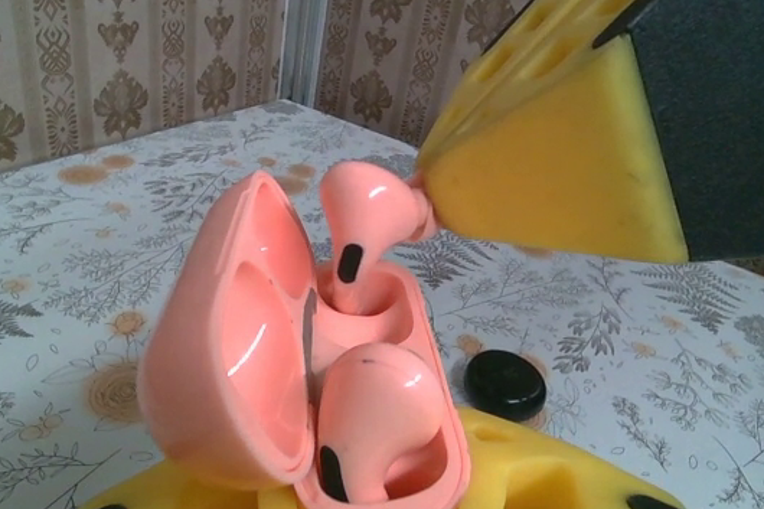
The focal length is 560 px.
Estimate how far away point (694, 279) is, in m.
0.52
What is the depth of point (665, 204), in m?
0.08
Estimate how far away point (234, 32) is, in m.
0.70
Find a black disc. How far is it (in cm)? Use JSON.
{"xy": [505, 382], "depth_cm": 32.7}
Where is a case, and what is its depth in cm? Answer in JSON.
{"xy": [224, 346], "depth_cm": 5.8}
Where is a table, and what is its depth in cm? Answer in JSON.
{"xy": [29, 260], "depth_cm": 37.9}
